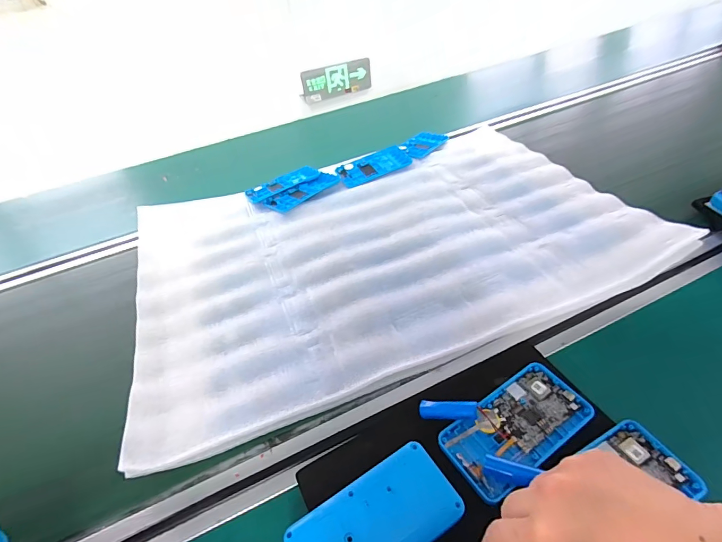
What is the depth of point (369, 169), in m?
0.652
